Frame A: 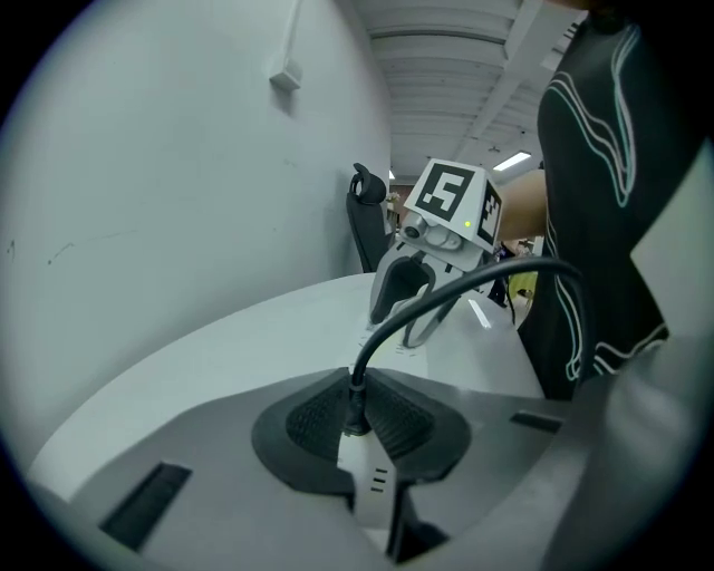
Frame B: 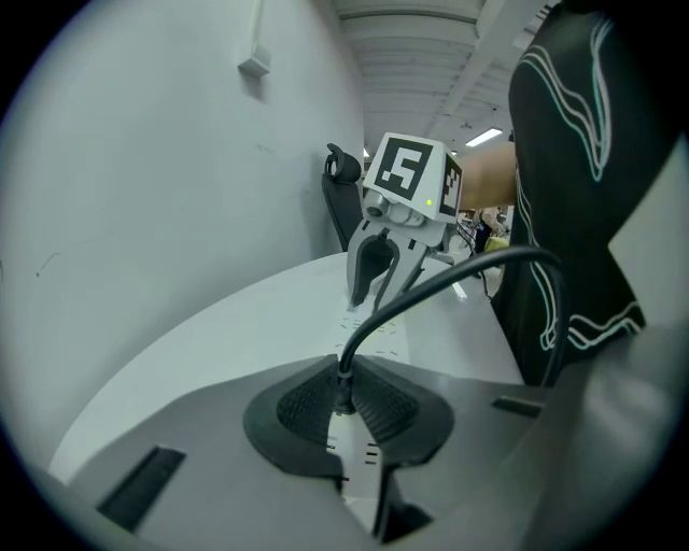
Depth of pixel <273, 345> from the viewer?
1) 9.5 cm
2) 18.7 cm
2
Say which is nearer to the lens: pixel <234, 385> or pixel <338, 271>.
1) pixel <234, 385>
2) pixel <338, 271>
1
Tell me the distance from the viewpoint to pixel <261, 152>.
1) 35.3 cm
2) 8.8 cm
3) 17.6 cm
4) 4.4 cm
1
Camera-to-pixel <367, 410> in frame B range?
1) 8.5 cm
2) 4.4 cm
1
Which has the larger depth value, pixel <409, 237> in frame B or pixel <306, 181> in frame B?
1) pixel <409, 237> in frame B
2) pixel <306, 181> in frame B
2
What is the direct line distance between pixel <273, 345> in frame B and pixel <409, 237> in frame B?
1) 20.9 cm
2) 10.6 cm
1
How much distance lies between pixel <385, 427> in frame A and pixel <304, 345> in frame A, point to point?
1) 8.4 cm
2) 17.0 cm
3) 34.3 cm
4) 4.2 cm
2
